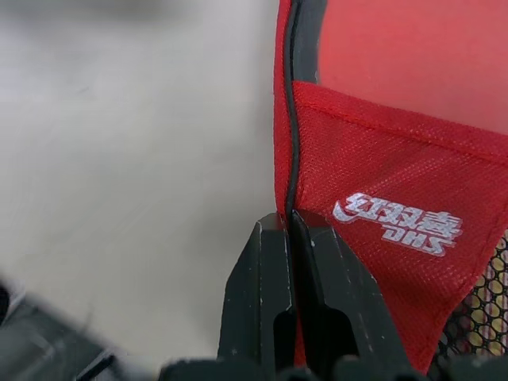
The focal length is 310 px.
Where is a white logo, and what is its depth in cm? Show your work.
Pixel: (413, 228)
Opposite edges: (391, 241), (402, 204)
Size in the image = √((402 − 391)² + (241 − 204)²) = 39 px
Physical size ≈ 1.2 cm
Distance = focal length × physical size ÷ size in the image = 310 × 1.2 ÷ 39 = 9.5 cm
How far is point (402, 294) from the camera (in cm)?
9.5
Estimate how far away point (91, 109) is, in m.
0.14
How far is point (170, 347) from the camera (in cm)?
12.1
